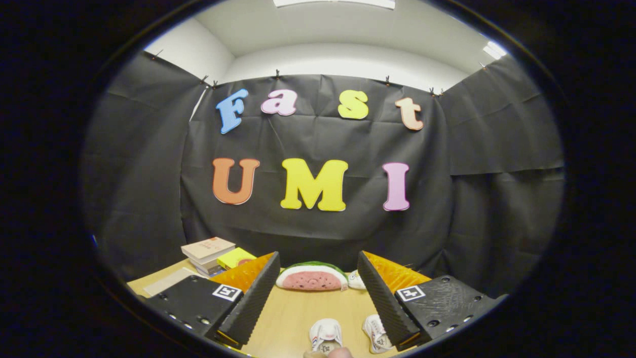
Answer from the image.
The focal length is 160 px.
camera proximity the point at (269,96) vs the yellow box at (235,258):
yellow box at (235,258)
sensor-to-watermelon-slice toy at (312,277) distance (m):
0.517
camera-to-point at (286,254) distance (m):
0.809
